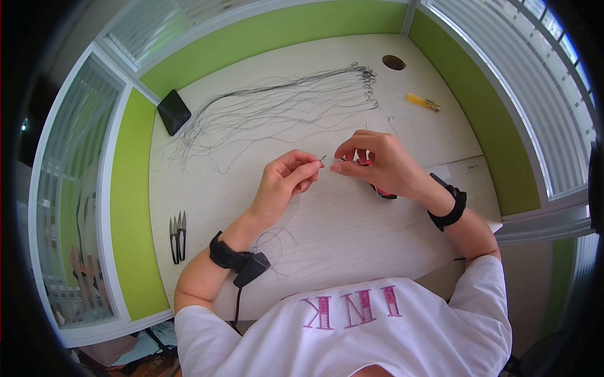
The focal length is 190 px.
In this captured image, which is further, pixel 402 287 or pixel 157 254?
pixel 157 254

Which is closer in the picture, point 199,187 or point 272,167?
point 272,167

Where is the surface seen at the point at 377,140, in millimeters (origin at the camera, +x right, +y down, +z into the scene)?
(79, -53, 217)

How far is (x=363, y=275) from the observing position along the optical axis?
28.8 cm

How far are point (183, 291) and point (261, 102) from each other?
400 mm

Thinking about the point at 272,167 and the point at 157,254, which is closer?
the point at 272,167

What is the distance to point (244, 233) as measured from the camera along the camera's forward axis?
0.260 metres

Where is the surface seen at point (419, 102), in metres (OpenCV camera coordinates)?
(0.239, -0.181, 0.346)

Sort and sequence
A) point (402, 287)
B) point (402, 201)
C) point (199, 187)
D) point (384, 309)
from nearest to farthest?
point (384, 309)
point (402, 287)
point (402, 201)
point (199, 187)

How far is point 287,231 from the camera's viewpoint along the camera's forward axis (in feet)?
1.035

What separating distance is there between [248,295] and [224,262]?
90 millimetres

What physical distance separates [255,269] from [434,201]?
0.878 ft

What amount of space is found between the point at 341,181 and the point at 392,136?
125 mm

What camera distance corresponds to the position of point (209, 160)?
1.178 ft

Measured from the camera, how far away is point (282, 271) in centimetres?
30.1

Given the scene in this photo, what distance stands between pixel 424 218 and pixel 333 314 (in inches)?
8.67

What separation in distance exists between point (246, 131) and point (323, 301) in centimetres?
33.3

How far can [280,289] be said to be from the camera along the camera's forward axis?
29.3cm

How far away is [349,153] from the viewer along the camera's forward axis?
27.3 centimetres

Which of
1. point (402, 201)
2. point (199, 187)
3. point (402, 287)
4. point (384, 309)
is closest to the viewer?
point (384, 309)

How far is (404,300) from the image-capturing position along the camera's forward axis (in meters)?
0.197

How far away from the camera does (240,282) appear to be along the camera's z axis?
0.889 ft

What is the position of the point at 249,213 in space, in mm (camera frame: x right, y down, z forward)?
(-84, 39, 256)
